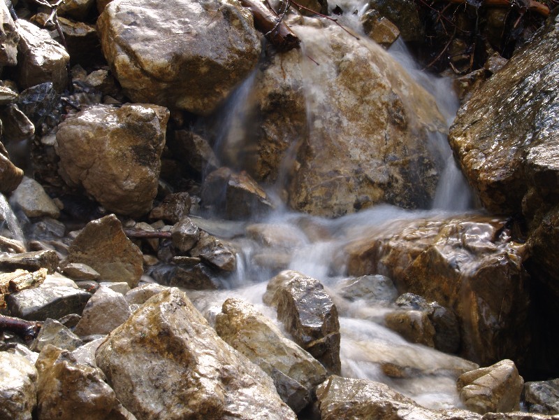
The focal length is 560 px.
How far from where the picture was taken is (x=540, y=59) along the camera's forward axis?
586cm

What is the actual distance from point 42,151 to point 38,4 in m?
2.33

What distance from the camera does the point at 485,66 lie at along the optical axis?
7.84 metres

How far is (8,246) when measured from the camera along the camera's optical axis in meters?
4.17

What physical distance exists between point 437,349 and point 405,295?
0.59 metres

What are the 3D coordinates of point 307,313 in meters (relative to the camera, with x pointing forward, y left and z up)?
(3.64, -0.18, -0.67)

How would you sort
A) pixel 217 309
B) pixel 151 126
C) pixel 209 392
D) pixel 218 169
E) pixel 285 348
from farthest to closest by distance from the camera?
pixel 218 169
pixel 151 126
pixel 217 309
pixel 285 348
pixel 209 392

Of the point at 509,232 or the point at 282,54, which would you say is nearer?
the point at 509,232

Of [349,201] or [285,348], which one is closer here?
[285,348]

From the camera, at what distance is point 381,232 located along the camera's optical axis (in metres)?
5.66

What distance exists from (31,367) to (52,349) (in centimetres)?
14

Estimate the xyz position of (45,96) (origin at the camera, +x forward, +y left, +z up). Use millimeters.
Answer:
(5586, 2323, 1125)

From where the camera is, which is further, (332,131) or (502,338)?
(332,131)

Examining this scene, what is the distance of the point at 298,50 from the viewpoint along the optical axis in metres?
7.09

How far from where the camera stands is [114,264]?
455cm

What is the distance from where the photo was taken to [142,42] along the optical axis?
606 cm

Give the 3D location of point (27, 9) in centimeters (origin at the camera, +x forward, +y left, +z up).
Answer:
(686, 306, 244)

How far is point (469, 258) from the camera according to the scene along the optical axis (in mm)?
4492

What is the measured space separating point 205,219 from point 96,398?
4.25 meters

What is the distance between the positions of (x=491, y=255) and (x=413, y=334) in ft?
2.85

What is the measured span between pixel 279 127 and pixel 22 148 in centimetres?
286

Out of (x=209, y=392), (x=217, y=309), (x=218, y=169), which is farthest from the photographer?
(x=218, y=169)

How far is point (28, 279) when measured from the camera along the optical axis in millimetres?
3506
